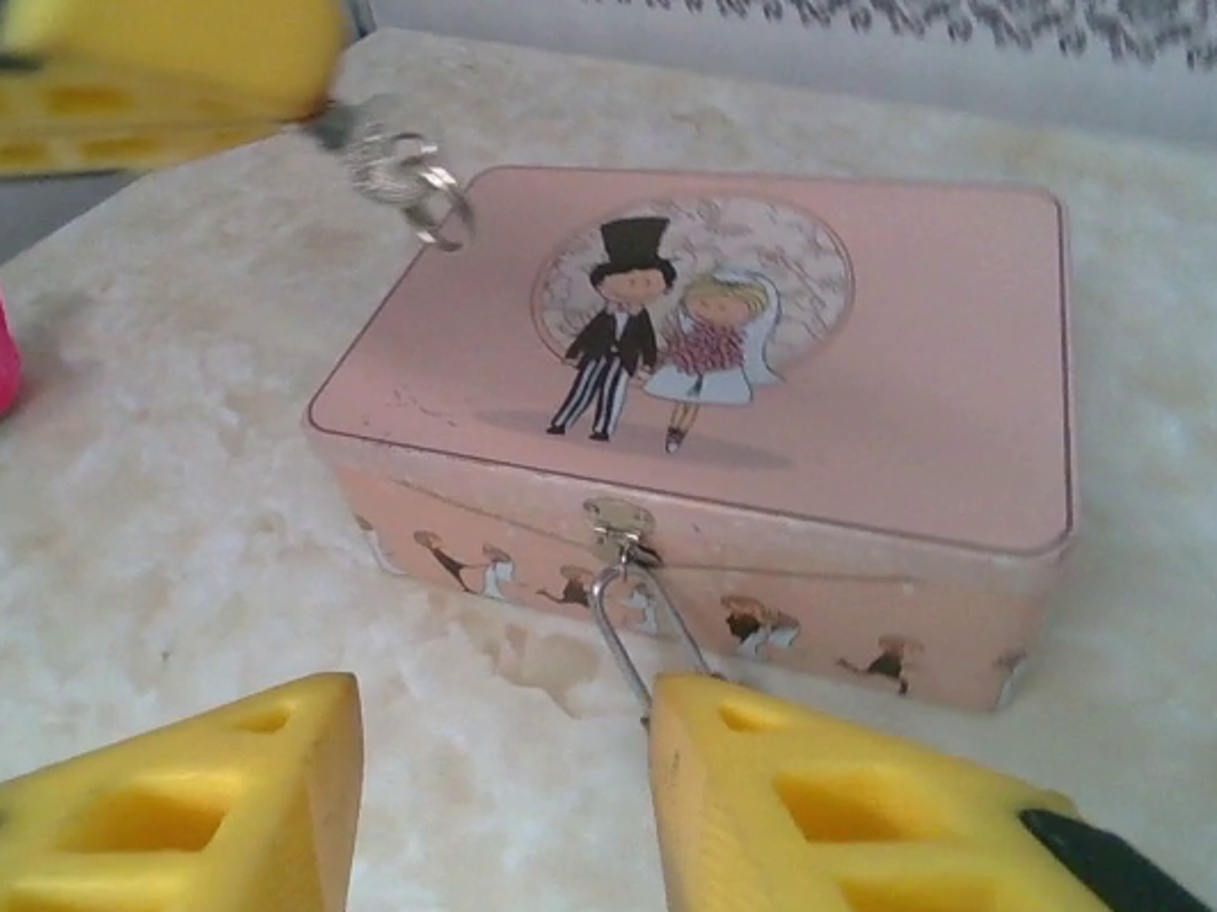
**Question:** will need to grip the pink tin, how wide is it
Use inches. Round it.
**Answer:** 9 inches

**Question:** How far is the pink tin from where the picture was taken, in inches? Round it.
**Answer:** 11 inches

